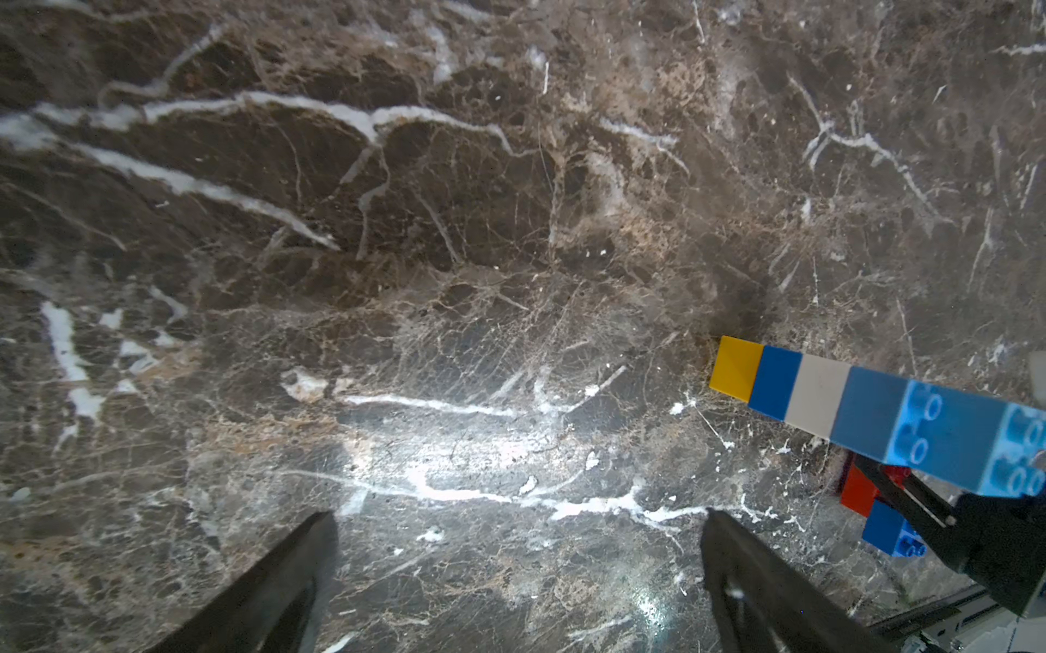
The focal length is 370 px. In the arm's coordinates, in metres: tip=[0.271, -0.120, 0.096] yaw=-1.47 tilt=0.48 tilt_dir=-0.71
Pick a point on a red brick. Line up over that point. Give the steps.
Red brick: pixel (859, 488)
Where the gripper would land: (454, 413)
Offset right in the image ≈ 0.336 m
Offset up in the image ≈ -0.105 m
Image right, in the arm's axes = (cos(yaw), sin(yaw)) = (cos(-1.47), sin(-1.47)) = (0.101, -0.995)
Image up, in the arm's axes = (-sin(yaw), cos(yaw)) = (0.995, 0.101)
Move = offset right * image right + offset up * image up = 0.336 * (0.101, -0.995) + (-0.105) * (0.995, 0.101) = (-0.071, -0.345) m
Goal = tip + move = (0.271, -0.120) + (-0.071, -0.345) = (0.200, -0.465) m
Length of the move = sqrt((-0.071)^2 + (-0.345)^2) = 0.352 m
Lined up before moving (within 0.02 m)? 0.352 >= 0.02, so no
